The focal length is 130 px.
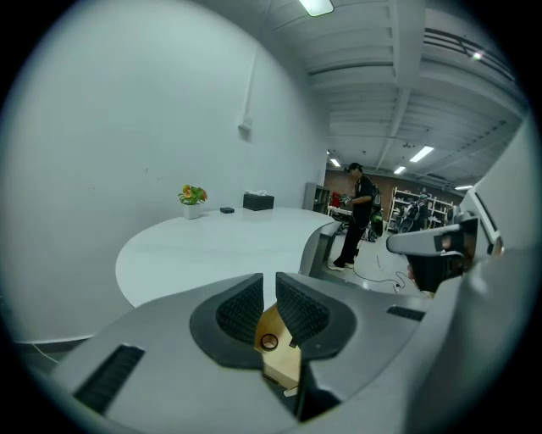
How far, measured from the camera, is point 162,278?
18.8cm

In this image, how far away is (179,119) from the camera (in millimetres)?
441

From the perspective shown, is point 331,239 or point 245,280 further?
point 331,239

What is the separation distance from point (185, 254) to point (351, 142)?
4.74 metres

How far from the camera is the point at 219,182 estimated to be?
2.327ft

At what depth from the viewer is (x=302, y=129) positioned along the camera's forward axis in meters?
1.29

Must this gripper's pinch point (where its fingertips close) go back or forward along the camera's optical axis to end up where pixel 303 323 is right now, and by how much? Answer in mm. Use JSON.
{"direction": "back", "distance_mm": 36}

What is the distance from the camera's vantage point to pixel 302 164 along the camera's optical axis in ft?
4.78

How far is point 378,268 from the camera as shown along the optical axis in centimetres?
177.1

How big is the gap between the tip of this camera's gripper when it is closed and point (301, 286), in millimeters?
32

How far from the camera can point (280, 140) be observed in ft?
3.43

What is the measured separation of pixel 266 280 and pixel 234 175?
27.13 inches

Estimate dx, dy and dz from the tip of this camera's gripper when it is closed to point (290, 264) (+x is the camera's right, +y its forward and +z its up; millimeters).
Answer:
(46, 200, -75)

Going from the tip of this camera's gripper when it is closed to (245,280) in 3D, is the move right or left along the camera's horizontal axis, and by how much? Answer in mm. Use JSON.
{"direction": "left", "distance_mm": 27}

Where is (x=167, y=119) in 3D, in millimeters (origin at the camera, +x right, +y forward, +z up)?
(-458, 403, 424)

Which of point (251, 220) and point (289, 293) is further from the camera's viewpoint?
point (251, 220)

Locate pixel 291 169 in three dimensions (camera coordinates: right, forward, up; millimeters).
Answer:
(242, 1289, 462)

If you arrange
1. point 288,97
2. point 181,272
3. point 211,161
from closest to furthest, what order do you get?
point 181,272 → point 211,161 → point 288,97

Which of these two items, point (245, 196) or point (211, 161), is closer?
point (211, 161)

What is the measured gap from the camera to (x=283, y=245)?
1.344 feet

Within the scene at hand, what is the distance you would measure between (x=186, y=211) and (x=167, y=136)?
35.9 cm

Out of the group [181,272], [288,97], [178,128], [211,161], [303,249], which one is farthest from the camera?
[288,97]

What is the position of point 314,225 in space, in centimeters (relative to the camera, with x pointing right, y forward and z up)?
(24.8, 66.5, -6.6)

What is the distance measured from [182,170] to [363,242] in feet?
12.73

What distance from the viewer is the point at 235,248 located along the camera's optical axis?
351 millimetres

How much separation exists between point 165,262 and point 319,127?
2.26 meters

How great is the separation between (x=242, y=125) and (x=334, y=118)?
2548mm
